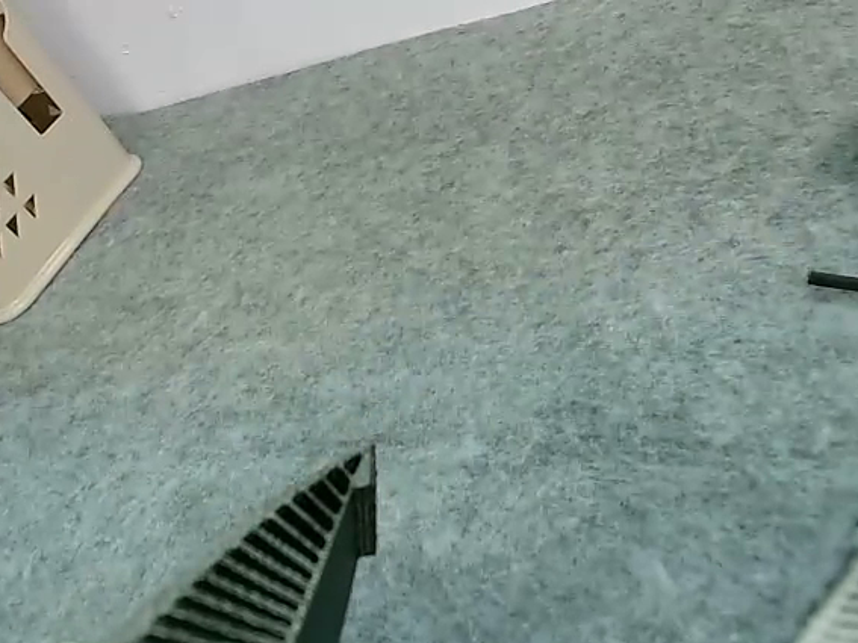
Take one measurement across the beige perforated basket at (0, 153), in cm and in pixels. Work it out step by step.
Actual size ≈ 14.5 cm
Opposite edges: (32, 38), (32, 303)
Size in pixels = 303 - 38 = 265 px
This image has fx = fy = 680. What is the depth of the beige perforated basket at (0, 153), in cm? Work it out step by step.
Depth = focal length × actual size / size in pixels = 680 × 14.5 / 265 = 37.2 cm
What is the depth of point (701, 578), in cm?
16.8
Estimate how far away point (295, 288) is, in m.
0.303
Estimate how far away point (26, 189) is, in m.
0.379
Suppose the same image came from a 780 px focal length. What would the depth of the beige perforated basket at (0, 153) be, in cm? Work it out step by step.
Depth = focal length × actual size / size in pixels = 780 × 14.5 / 265 = 42.7 cm
